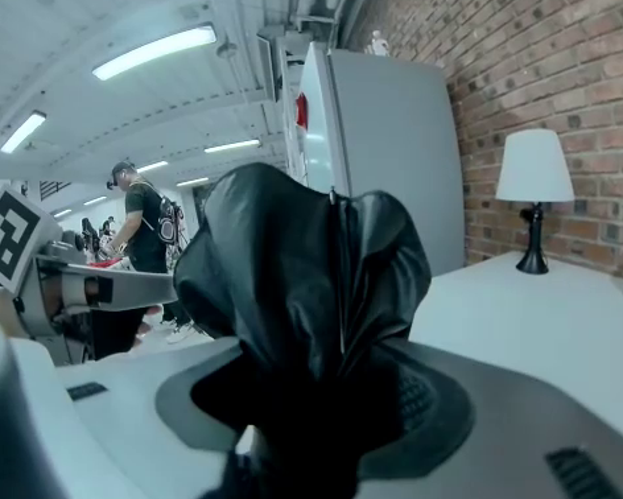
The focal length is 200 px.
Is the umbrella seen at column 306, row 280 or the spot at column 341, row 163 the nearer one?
the umbrella seen at column 306, row 280
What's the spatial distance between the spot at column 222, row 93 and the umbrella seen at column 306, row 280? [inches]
141.0 inches
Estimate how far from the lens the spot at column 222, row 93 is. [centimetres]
238.9 centimetres
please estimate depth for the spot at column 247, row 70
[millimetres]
2022 millimetres
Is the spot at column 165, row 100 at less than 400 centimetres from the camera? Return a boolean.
true
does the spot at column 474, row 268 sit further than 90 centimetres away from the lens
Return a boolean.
false
